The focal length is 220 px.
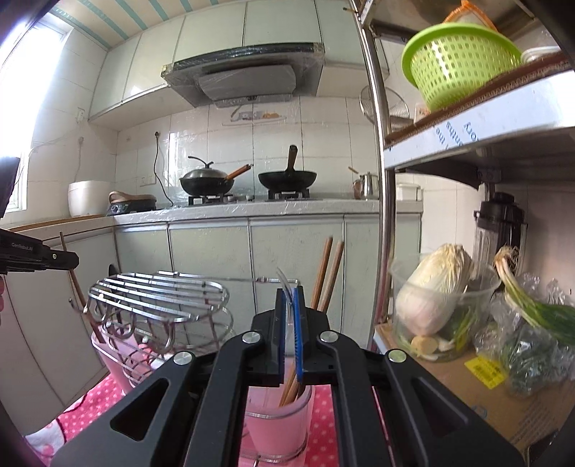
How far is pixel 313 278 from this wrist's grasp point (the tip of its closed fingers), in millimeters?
829

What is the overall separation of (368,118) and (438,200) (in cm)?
53.1

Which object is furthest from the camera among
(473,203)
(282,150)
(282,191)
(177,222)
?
(282,150)

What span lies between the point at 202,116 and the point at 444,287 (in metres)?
1.698

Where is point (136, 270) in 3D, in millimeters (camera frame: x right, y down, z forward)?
(-799, 174, 955)

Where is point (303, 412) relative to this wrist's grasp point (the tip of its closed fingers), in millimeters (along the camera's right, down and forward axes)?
(11, 101, 4)

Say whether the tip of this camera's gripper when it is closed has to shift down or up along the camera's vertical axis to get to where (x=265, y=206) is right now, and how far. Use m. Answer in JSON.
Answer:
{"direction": "up", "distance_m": 0.159}

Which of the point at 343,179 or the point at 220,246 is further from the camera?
the point at 343,179

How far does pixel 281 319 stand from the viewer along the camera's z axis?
9.3 centimetres

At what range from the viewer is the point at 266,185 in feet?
3.767

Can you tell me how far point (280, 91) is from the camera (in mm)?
1266

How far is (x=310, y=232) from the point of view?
2.978 feet

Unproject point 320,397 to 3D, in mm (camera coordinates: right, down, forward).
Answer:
(50, 250, 278)

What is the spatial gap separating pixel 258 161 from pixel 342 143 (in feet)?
1.911

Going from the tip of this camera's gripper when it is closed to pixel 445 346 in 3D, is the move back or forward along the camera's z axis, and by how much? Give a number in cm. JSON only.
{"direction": "forward", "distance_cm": 15.2}

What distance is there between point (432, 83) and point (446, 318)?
1.180ft

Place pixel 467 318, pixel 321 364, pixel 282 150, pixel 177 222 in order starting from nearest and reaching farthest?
pixel 321 364, pixel 467 318, pixel 177 222, pixel 282 150

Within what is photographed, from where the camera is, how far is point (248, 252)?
0.928 metres

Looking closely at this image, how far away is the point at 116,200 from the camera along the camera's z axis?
92.7cm

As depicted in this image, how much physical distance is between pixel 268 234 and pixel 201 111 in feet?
3.827

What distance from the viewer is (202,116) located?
136.6 centimetres

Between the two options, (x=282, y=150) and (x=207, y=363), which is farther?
(x=282, y=150)

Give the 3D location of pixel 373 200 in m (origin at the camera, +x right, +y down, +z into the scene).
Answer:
(0.360, -0.152, 0.878)

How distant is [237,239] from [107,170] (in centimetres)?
148.1

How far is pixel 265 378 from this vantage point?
0.220 feet

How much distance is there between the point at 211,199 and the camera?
1199 mm

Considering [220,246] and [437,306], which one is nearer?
[437,306]
